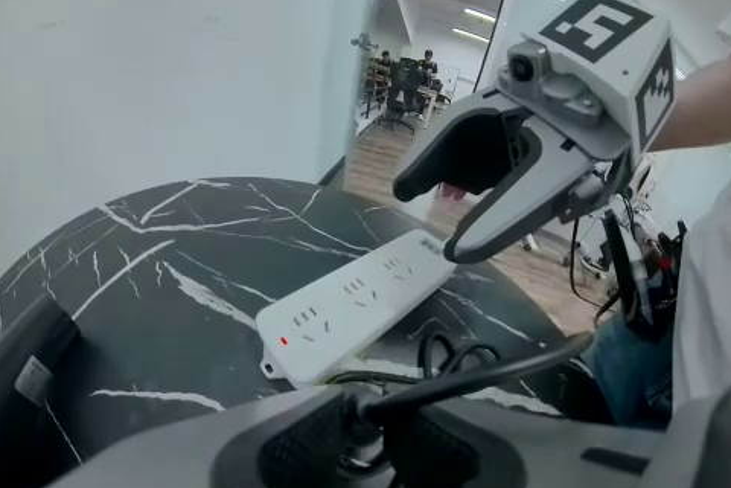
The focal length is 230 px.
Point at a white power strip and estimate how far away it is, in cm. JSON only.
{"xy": [328, 321], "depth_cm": 14.1}
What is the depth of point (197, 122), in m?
0.453
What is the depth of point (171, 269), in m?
0.176
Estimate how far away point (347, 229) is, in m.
0.253
